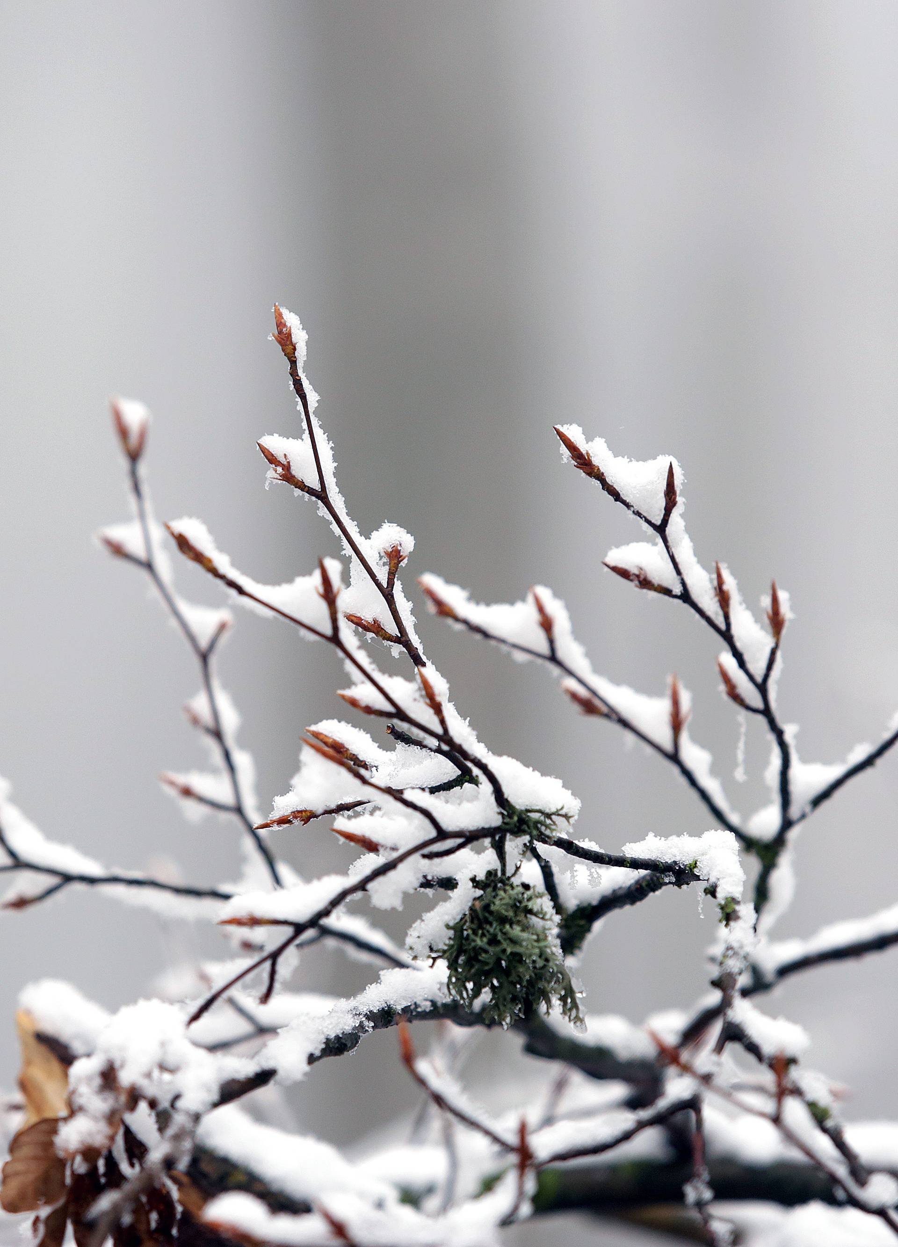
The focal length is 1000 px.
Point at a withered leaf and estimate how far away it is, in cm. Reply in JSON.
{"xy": [40, 1074], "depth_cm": 31.6}
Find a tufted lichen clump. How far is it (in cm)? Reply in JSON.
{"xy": [508, 954], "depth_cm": 25.3}
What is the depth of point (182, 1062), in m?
0.256
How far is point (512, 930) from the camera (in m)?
0.253
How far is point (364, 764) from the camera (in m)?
0.268
